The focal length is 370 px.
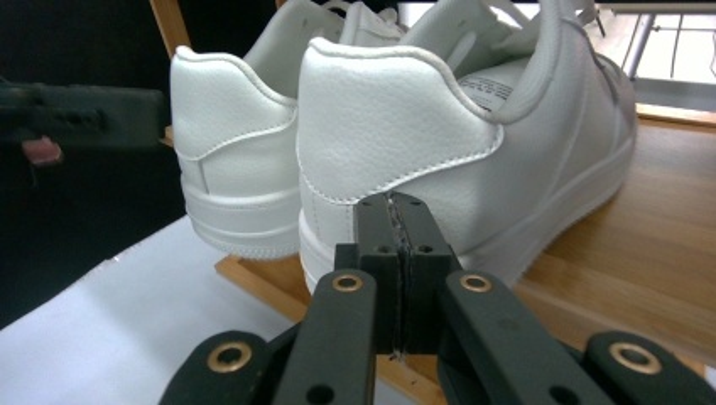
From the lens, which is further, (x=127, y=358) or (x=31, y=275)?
(x=31, y=275)

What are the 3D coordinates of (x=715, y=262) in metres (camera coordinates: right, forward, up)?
(0.163, 0.166, -0.027)

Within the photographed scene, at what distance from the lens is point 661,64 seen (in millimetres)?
1434

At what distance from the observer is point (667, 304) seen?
152mm

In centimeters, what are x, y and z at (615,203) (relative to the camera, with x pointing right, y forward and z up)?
(14.5, 20.4, -0.1)

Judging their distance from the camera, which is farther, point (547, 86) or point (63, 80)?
point (63, 80)

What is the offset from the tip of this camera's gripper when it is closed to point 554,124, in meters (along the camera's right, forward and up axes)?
(0.062, 0.018, 0.035)

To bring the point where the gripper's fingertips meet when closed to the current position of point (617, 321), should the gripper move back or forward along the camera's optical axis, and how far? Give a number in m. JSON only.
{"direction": "forward", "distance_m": 0.037}

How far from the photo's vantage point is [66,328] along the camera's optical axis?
41.2 centimetres

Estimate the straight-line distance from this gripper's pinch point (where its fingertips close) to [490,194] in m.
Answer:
0.037

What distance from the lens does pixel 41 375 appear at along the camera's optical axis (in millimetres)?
369

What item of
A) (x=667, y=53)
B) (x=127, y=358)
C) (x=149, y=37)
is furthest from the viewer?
(x=667, y=53)

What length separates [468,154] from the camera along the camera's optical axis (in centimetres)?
10.0

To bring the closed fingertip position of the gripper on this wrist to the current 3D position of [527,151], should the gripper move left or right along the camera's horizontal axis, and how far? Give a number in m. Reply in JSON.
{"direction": "right", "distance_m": 0.051}

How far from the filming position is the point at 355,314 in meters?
0.061

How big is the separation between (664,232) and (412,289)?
0.587ft

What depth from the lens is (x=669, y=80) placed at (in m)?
1.421

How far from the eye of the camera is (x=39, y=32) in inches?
36.96

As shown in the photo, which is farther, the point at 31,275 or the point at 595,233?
the point at 31,275

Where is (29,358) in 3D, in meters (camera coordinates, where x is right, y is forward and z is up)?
(-0.346, 0.386, -0.166)

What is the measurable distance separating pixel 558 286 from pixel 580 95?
0.276 ft

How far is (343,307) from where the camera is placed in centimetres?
6.3

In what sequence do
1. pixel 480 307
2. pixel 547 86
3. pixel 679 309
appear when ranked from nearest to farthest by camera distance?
pixel 480 307
pixel 547 86
pixel 679 309

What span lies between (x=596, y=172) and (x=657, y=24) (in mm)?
1647

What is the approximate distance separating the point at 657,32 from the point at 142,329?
186.5cm

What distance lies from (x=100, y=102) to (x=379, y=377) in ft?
0.973

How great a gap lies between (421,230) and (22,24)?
126.8 centimetres
